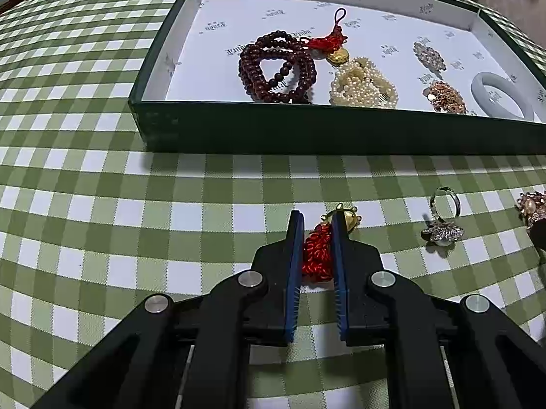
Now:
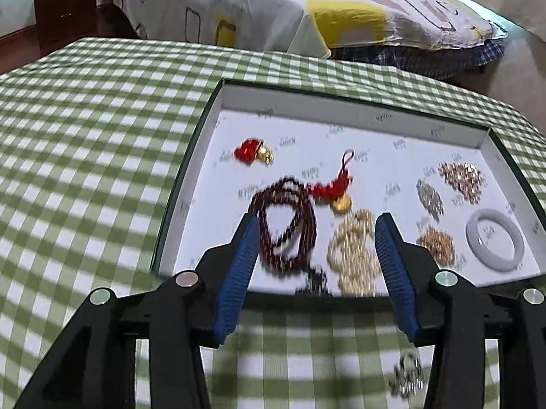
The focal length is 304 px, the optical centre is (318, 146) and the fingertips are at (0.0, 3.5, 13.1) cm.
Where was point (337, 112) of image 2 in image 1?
out of view
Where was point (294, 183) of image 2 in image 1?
[286, 37]
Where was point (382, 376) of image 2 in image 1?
[411, 224]
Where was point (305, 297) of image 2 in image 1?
[309, 106]
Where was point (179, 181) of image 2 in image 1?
[161, 38]
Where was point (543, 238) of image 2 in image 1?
out of view
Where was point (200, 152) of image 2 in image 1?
[184, 22]
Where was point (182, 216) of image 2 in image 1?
[166, 70]
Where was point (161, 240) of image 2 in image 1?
[142, 79]
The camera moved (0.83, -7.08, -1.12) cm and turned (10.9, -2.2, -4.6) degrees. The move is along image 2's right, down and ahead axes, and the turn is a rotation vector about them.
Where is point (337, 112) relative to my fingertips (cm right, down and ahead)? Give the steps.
In image 1: out of view, so can't triangulate
Depth by eye: about 32.3 cm
Right of the camera = (x - centre x) * depth / focal length = (337 - 318) * 32.3 / 304 = 2.0 cm
Down from the camera = (y - centre y) * depth / focal length = (112 - 146) * 32.3 / 304 = -3.6 cm
Offset = (right, down, depth) - fingertips = (2.0, -3.6, 32.3) - (0.0, 3.5, 13.1) = (2.0, -7.1, 19.2) cm
Between the fingers? no
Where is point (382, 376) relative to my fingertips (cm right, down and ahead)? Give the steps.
In image 1: (411, 224)
Lens distortion: too large to triangulate
Depth by eye: about 14.4 cm
Right of the camera: about 4.0 cm
Down from the camera: about 14.2 cm
Offset = (right, down, depth) - fingertips = (4.0, 14.2, 14.4) - (0.0, 3.5, 13.1) = (4.0, 10.7, 1.3) cm
Between the fingers? no
